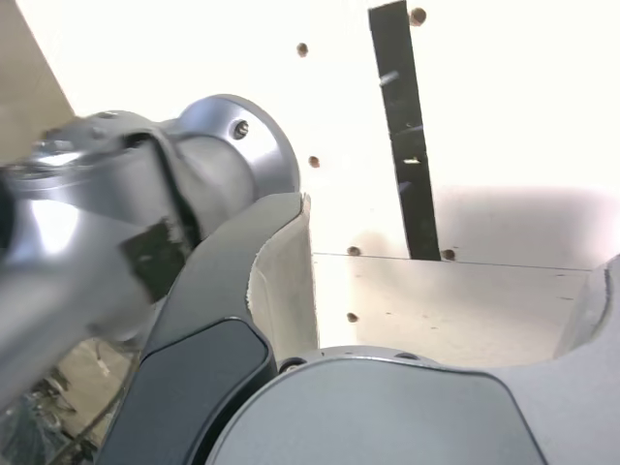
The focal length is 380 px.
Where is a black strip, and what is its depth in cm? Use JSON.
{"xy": [407, 136], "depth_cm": 21.0}
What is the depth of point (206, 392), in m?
0.062
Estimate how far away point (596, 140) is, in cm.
17.1
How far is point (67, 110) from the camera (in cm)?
33.5
